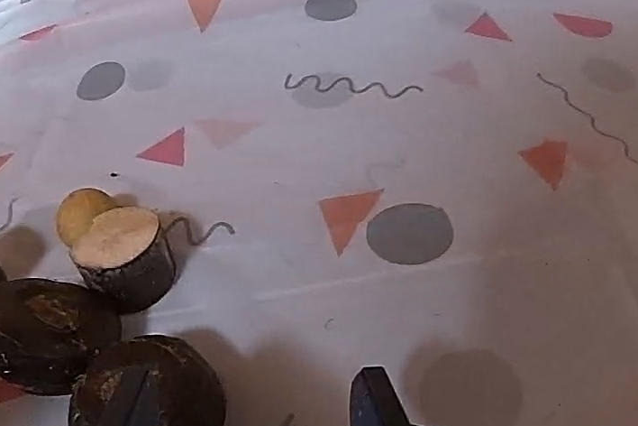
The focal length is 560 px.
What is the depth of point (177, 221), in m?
0.216
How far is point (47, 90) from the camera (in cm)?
31.0
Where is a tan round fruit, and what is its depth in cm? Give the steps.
Position in the image: (82, 207)
Edge pixels: (56, 232), (103, 192)
Apparent size = sqrt((103 - 56)^2 + (232 - 192)^2) = 62 px
Real size ≈ 2.4 cm
Depth = focal length * real size / apparent size = 560 * 2.4 / 62 = 21.7 cm
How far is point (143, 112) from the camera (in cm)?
27.5
